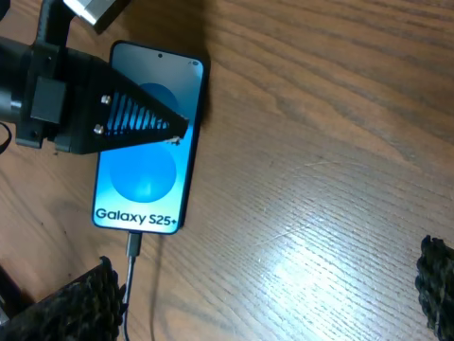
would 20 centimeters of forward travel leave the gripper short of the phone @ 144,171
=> nope
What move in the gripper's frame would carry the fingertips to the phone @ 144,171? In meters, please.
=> It's 0.096 meters left, 0.038 meters down and 0.160 meters forward in the gripper's frame.
